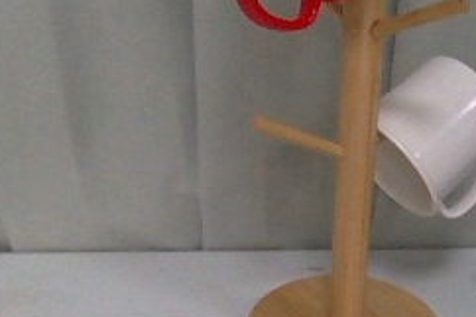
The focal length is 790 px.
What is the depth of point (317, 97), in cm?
50.0
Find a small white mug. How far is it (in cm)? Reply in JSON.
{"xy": [441, 119], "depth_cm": 42.3}
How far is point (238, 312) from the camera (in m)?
0.536
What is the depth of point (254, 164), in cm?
53.1
